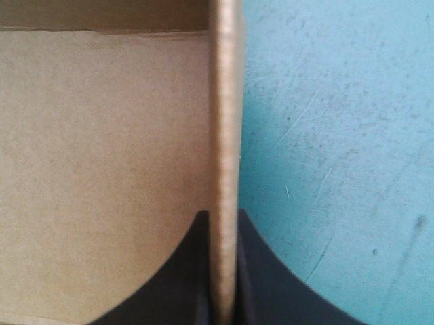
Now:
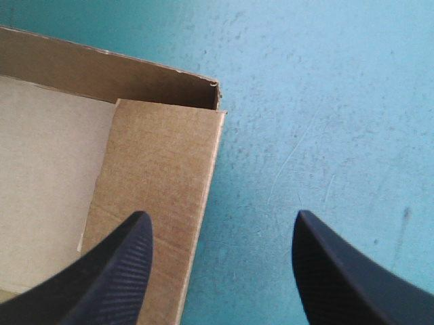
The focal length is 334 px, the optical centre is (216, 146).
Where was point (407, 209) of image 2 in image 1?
[422, 217]
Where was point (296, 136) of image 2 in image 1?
[289, 118]
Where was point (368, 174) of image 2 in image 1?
[375, 170]
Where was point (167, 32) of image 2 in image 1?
out of view
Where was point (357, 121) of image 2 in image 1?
[368, 104]
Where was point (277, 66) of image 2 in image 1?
[273, 32]
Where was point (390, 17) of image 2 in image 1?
out of view
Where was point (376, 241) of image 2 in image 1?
[375, 250]
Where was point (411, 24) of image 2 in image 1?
out of view
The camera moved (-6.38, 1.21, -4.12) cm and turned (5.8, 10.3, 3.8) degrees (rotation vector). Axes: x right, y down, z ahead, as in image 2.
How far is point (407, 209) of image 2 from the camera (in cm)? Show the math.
In image 1: (422, 217)
Lens distortion: small
With the camera's turn undone = (422, 217) rotated by (-5.8, -10.3, -3.8) degrees = (355, 234)
Parallax in x = 355 − 407 = -52 px
Pixels from centre = 355 − 216 = 139 px
Depth = (focal length × move right − pixels from centre × move ahead) ÷ parallax = (334 × (-6.38) − 139 × (-4.12)) ÷ (-52) = (-2130.92 − (-572.68)) ÷ (-52) = -1558.24 ÷ (-52) = 30.0 cm
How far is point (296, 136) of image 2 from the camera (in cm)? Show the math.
In image 1: (289, 118)
Lens distortion: small
With the camera's turn undone = (289, 118) rotated by (-5.8, -10.3, -3.8) degrees = (227, 149)
Parallax in x = 227 − 296 = -69 px
Pixels from centre = 227 − 216 = 11 px
Depth = (focal length × move right − pixels from centre × move ahead) ÷ parallax = (334 × (-6.38) − 11 × (-4.12)) ÷ (-69) = (-2130.92 − (-45.32)) ÷ (-69) = -2085.6 ÷ (-69) = 30.2 cm
